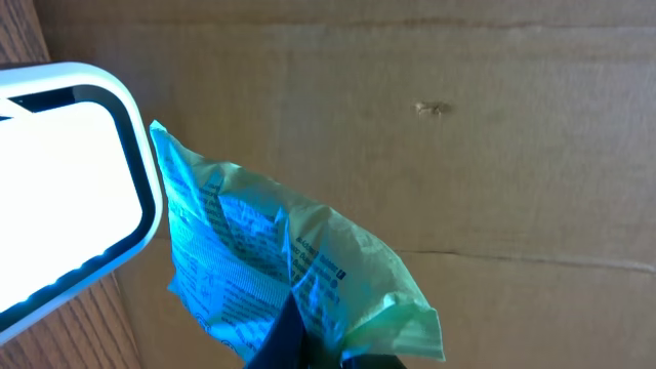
Give me the depth of the glowing scanner at 62,206. Reply in plain English. Judging by eye, the glowing scanner at 62,206 is 12.1 cm from the camera.
Tell me the distance from the camera to the point at 65,292. Reply in plain English. Measured from the camera, the point at 65,292 is 12.6 cm away.
Report the depth value at the point at 284,238. Reply in plain English. The point at 284,238 has a depth from the camera of 9.5 cm.
How far is the point at 83,124 from where the picture was taken? Reply in plain English. From the lens, the point at 83,124 is about 12.2 cm away.
How much is the distance from the point at 83,124 to the glowing scanner at 62,206? Reply in plain English. The 3D distance between the point at 83,124 and the glowing scanner at 62,206 comes to 3.1 cm.
